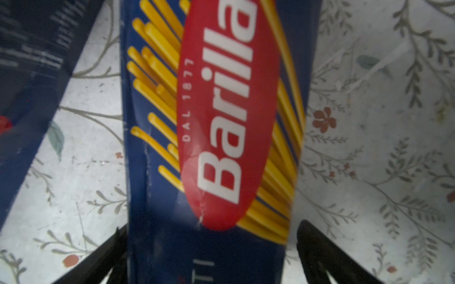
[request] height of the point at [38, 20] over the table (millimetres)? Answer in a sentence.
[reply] It's 24 mm up.
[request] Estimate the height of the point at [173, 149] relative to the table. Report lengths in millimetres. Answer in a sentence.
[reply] Its height is 35 mm.
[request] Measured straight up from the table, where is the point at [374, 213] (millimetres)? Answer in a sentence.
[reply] Its height is 0 mm.
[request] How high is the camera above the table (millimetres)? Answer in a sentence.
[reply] It's 91 mm up.
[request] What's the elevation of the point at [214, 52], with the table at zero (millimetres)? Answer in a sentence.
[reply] Its height is 37 mm.
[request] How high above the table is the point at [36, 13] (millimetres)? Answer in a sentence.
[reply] Its height is 25 mm.
